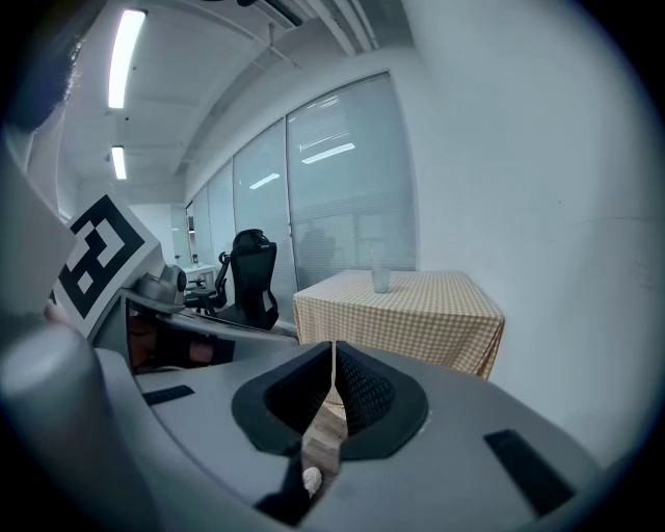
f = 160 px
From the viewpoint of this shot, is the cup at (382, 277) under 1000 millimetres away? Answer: Yes.
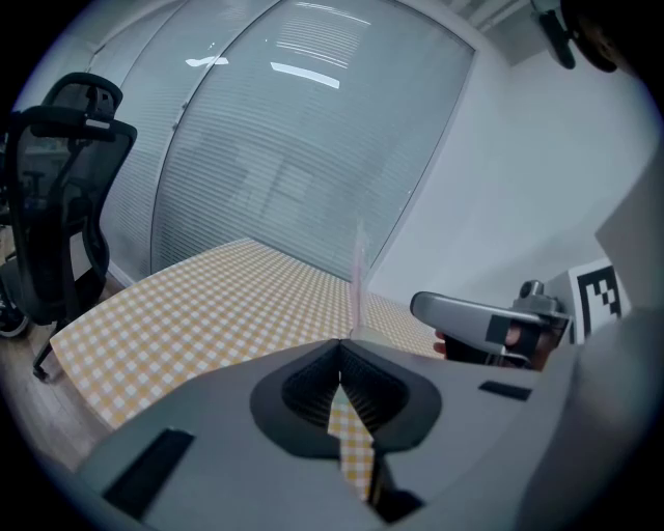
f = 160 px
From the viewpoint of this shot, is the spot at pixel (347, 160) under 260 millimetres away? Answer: No.
